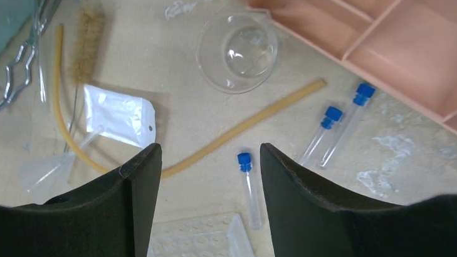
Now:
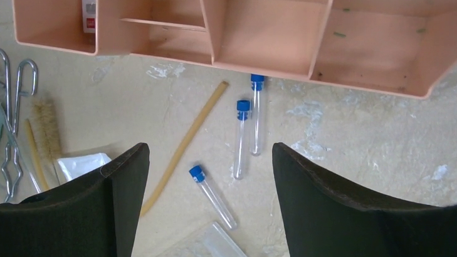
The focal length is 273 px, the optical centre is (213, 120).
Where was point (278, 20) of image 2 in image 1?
[435, 43]
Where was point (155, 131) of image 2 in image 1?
[215, 100]
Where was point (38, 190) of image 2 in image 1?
[44, 109]
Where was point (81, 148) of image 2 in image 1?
[116, 83]
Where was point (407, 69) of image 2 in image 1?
out of view
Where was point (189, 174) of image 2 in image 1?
[235, 159]
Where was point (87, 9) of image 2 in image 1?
out of view
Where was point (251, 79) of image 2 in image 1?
[357, 90]
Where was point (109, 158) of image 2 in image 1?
[150, 108]
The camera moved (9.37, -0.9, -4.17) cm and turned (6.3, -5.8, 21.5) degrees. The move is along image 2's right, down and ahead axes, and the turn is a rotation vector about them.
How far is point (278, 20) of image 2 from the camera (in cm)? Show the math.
In image 1: (435, 43)
Lens distortion: small
Without the rotation = (435, 43) rotated by (-6.3, 5.8, -21.5) degrees = (432, -15)
Parallax in x = 432 - 278 = 154 px
Pixels from centre = 432 - 213 = 219 px
Depth = (focal length · move right - pixels from centre · move ahead) / parallax = (273 · 9.37 - 219 · (-4.17)) / 154 = (2558.01 - (-913.23)) / 154 = 3471.24 / 154 = 22.5 cm
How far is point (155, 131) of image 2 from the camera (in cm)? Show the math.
In image 1: (215, 100)
Lens distortion: small
Without the rotation = (215, 100) rotated by (-6.3, 5.8, -21.5) degrees = (240, 125)
Parallax in x = 240 - 155 = 85 px
Pixels from centre = 240 - 213 = 27 px
Depth = (focal length · move right - pixels from centre · move ahead) / parallax = (273 · 9.37 - 27 · (-4.17)) / 85 = (2558.01 - (-112.59)) / 85 = 2670.6 / 85 = 31.4 cm
